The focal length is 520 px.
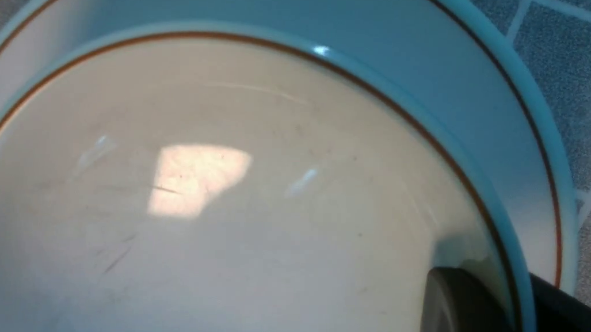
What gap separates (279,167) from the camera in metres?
0.115

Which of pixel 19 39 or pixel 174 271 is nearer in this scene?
pixel 174 271

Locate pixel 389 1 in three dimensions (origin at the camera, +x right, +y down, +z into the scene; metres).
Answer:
(0.024, -0.043, 0.138)

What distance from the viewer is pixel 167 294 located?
4.85 inches

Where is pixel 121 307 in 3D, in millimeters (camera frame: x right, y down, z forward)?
(-42, 34, 124)

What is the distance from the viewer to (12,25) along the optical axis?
145 millimetres

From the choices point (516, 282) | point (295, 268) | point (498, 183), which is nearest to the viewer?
point (516, 282)

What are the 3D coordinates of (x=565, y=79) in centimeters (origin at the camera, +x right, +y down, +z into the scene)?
(7.5, -2.4, 14.9)

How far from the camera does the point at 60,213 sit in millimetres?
121

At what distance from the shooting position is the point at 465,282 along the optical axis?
105 millimetres

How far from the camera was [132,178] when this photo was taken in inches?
4.69

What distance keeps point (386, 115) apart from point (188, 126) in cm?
4.3

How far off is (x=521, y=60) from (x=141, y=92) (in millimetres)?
100

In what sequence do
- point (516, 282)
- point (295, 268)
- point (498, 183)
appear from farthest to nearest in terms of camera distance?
point (498, 183) > point (295, 268) > point (516, 282)

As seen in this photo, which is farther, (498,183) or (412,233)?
(498,183)

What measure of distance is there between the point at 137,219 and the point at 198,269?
0.019 meters

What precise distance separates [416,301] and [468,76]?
62mm

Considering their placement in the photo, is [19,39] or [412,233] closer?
[412,233]

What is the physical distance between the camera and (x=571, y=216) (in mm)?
144

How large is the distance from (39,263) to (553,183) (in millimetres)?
133

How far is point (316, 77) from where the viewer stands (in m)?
0.105

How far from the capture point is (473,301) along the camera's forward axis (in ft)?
0.317
